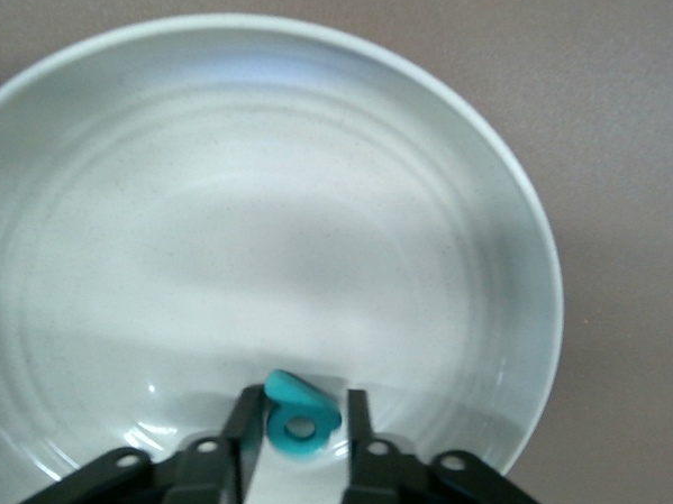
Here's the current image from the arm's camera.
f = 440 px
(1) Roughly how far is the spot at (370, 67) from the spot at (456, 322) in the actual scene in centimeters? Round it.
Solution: ~9 centimetres.
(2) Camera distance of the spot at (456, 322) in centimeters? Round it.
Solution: ~16 centimetres.
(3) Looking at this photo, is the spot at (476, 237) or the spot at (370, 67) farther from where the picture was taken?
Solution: The spot at (476, 237).
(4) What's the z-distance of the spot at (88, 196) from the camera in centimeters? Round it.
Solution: ~13 centimetres.
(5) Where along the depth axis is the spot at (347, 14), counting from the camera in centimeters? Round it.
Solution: ~13 centimetres.
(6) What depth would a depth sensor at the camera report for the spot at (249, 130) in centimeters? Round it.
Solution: ~13 centimetres.
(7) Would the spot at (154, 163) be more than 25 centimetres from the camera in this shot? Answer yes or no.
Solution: No.
